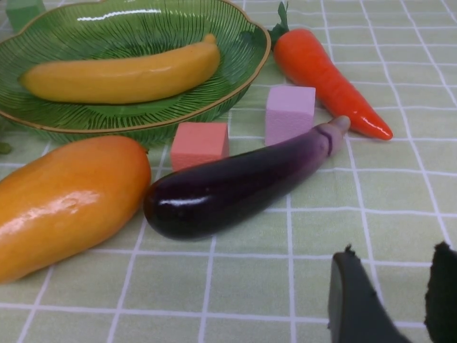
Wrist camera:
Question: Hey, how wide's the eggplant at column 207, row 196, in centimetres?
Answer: 3.8 cm

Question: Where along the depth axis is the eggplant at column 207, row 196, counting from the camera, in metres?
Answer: 0.245 m

